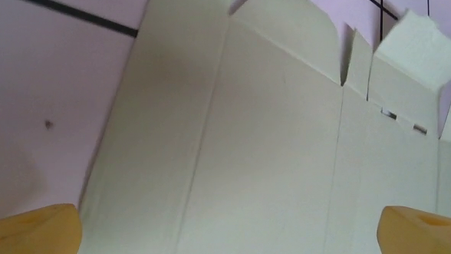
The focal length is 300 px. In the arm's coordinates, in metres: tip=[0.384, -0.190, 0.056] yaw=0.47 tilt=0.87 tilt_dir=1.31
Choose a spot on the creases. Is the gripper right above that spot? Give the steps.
Creases: pixel (197, 157)
Spot straight below the gripper: (160, 201)
Gap right in the picture ≈ 0.018 m
Gap up in the picture ≈ 0.019 m
Picture right, in the arm's axes = (cos(yaw), sin(yaw)) = (cos(0.47), sin(0.47)) = (0.892, 0.453)
Picture up, in the arm's axes = (-sin(yaw), cos(yaw)) = (-0.453, 0.892)
Move = gap right · picture right + gap up · picture up = 0.018 · (0.892, 0.453) + 0.019 · (-0.453, 0.892) = (0.007, 0.025) m
Goal = tip + move = (0.384, -0.190) + (0.007, 0.025) = (0.391, -0.165) m
Length of the move = √(0.007² + 0.025²) = 0.026 m
Lined up (within 0.02 m)? 0.026 ≥ 0.02, so no
